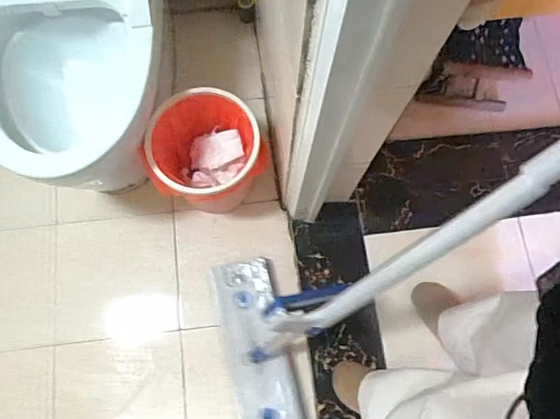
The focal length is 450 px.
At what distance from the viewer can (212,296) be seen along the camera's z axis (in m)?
1.121

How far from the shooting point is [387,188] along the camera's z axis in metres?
1.166

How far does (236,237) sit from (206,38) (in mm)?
583

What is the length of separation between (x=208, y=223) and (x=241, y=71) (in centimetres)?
44.4

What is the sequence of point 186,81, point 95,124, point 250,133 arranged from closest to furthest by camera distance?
1. point 250,133
2. point 95,124
3. point 186,81

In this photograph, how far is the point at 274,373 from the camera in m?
1.061

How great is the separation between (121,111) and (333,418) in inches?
35.14

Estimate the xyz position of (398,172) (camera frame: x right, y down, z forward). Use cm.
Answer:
(30.8, -9.8, 117.8)

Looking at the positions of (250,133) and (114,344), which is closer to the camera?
(250,133)

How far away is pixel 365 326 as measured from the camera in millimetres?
1077

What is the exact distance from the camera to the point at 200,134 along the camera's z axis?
3.528 ft

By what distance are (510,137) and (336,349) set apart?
29.08 inches

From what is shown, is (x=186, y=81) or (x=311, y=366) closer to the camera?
(x=311, y=366)

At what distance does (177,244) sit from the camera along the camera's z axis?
115.2 cm

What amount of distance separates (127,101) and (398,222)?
74.4 cm

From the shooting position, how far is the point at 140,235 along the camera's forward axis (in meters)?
1.173

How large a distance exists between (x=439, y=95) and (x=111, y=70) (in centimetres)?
84.1

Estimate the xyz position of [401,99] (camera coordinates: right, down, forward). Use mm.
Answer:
(171, -157, 640)

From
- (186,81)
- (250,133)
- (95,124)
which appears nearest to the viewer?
(250,133)

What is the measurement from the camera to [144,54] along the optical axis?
1053mm

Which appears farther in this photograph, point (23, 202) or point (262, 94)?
point (262, 94)

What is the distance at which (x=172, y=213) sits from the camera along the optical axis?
117.4 cm

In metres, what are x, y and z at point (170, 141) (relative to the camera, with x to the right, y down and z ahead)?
(-0.259, -0.161, 1.065)
